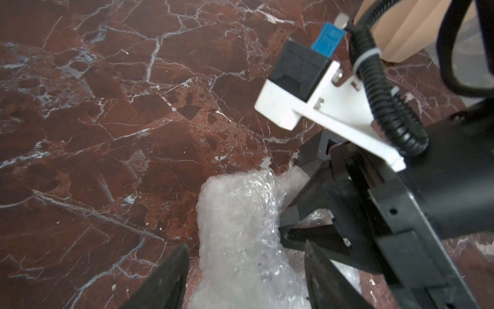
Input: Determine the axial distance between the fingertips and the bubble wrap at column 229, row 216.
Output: Approx. 3.3cm.
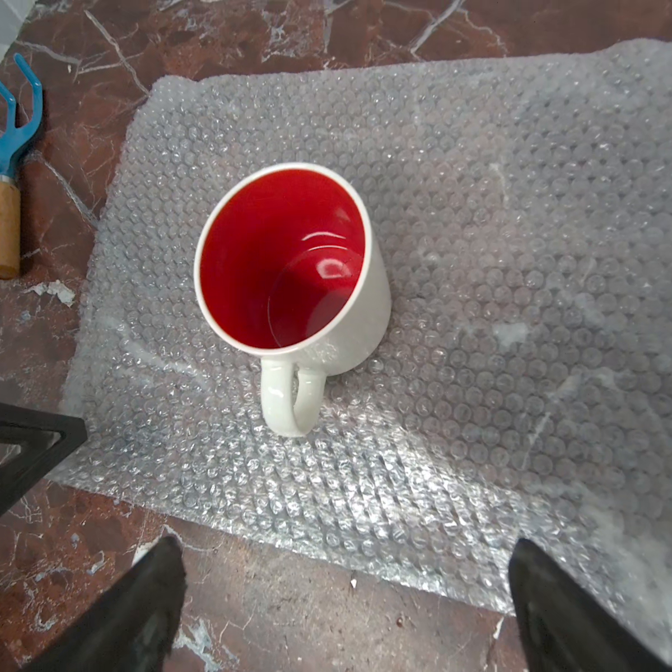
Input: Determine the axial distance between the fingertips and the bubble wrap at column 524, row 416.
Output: Approx. 10.4cm.
